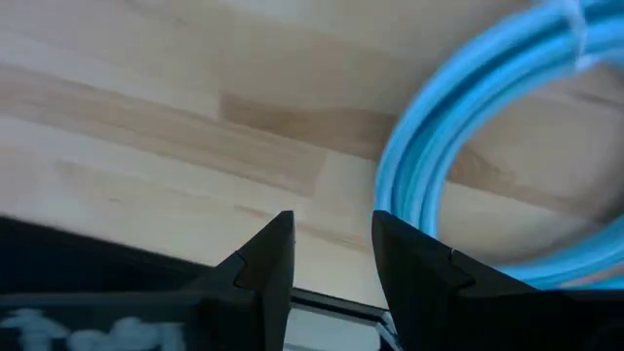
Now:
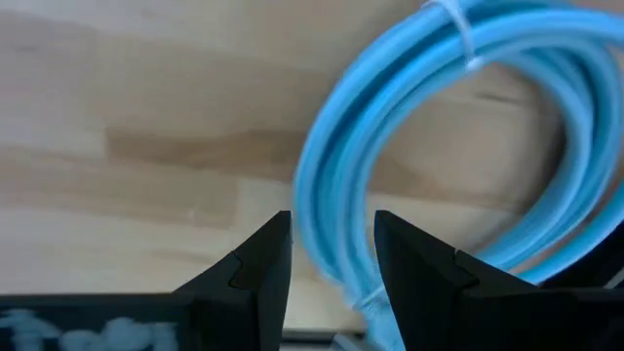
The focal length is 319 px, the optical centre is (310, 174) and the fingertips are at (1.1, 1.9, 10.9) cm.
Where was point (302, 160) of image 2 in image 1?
[390, 143]
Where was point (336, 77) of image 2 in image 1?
[434, 69]
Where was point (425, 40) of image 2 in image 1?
[531, 38]
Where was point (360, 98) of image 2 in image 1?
[454, 90]
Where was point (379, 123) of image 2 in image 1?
[469, 116]
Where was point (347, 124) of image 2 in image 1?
[438, 112]
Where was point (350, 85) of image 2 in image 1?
[444, 78]
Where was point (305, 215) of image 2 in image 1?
[384, 195]
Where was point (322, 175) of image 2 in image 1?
[407, 157]
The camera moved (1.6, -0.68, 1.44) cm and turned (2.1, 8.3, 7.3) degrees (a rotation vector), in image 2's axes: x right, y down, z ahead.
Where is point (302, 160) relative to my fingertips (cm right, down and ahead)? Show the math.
Same point in image 1: (390, 143)
Lens distortion: small
Without the rotation = (390, 143) rotated by (-2.1, -8.3, -7.3) degrees = (339, 149)
Parallax in x = 339 - 302 = 37 px
Pixels from centre = 339 - 310 = 29 px
Depth = (focal length * move right - pixels from centre * move ahead) / parallax = (319 * 1.6 - 29 * 1.44) / 37 = (510.4 - 41.76) / 37 = 468.64 / 37 = 12.7 cm
Right of the camera = (x - centre x) * depth / focal length = (302 - 310) * 12.7 / 319 = -0.3 cm
Down from the camera = (y - centre y) * depth / focal length = (160 - 174) * 12.7 / 319 = -0.6 cm
From the fingertips = (right, down, depth) - fingertips = (-0.3, -0.6, 12.7) - (1.1, 1.9, 10.9) = (-1.4, -2.5, 1.8) cm
Between the fingers? no
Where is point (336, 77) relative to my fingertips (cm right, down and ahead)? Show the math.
Same point in image 1: (434, 69)
Lens distortion: small
Without the rotation = (434, 69) rotated by (-2.1, -8.3, -7.3) degrees = (370, 75)
Parallax in x = 370 - 336 = 34 px
Pixels from centre = 370 - 310 = 60 px
Depth = (focal length * move right - pixels from centre * move ahead) / parallax = (319 * 1.6 - 60 * 1.44) / 34 = (510.4 - 86.4) / 34 = 424 / 34 = 12.5 cm
Right of the camera = (x - centre x) * depth / focal length = (336 - 310) * 12.5 / 319 = 1.0 cm
Down from the camera = (y - centre y) * depth / focal length = (77 - 174) * 12.5 / 319 = -3.8 cm
From the fingertips = (right, down, depth) - fingertips = (1.0, -3.8, 12.5) - (1.1, 1.9, 10.9) = (-0.1, -5.7, 1.6) cm
Between the fingers? no
